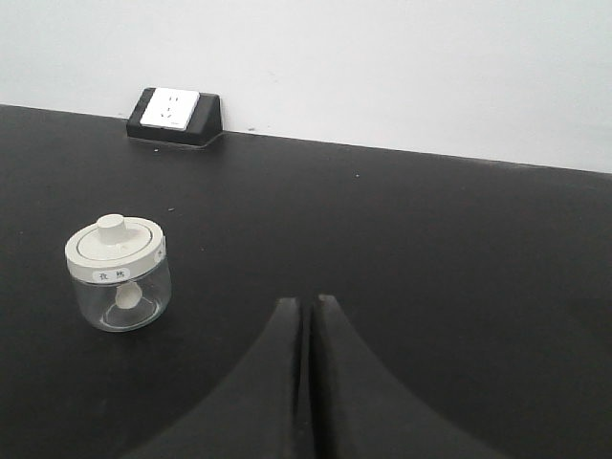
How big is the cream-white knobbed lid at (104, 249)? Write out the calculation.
Physical size ≈ 8.1 cm
Opposite edges: (65, 249), (164, 249)
Size in pixels = 164 - 65 = 99 px
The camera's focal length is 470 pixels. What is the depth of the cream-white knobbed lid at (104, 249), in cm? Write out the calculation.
Depth = focal length × physical size / size in pixels = 470 × 8.1 / 99 = 38.5 cm
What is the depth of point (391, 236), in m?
0.581
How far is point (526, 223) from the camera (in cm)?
62.0
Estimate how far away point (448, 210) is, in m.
0.641
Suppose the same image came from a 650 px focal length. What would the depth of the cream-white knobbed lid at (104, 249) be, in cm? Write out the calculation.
Depth = focal length × physical size / size in pixels = 650 × 8.1 / 99 = 53.2 cm
